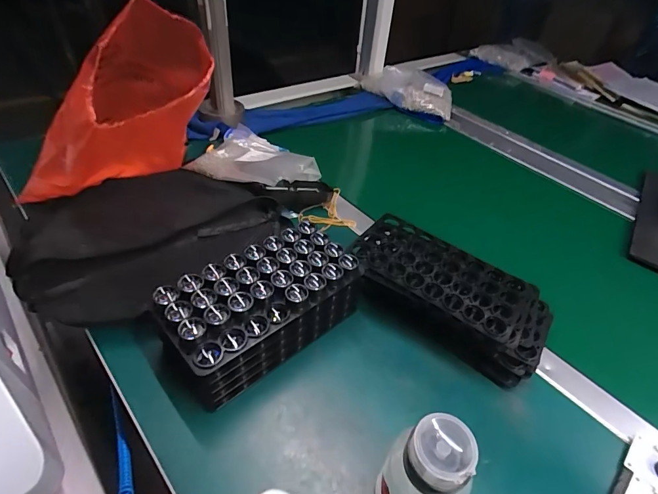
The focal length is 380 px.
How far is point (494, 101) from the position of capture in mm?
1165

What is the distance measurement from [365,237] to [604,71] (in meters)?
1.15

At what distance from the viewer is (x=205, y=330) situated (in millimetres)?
339

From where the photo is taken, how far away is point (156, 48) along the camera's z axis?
51.1cm

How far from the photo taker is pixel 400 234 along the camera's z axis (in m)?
0.47

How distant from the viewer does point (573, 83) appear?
111.4cm

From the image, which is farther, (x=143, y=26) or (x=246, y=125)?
(x=246, y=125)

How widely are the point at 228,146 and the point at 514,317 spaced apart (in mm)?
527

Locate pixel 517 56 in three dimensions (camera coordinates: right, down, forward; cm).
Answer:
(60.6, -61.0, 118.5)

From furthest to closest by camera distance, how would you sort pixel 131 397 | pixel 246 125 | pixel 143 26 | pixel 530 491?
pixel 246 125
pixel 143 26
pixel 131 397
pixel 530 491

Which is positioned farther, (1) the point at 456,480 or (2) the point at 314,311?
(2) the point at 314,311

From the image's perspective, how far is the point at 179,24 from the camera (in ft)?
1.58

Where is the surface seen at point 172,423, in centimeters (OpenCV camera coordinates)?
(-14.4, 16.3, 36.3)

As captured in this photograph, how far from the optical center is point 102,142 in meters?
0.64

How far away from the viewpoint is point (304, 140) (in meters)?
0.85

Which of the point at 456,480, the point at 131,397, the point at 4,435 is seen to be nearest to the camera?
the point at 456,480

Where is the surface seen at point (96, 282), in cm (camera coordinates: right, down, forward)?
(-26.1, 4.0, 45.0)

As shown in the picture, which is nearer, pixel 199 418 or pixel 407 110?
pixel 199 418

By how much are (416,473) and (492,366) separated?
19.2cm

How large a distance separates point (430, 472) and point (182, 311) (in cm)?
23.8

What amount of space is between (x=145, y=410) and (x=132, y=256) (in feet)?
0.59

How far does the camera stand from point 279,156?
62.6 centimetres

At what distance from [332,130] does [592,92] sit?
33.09 inches
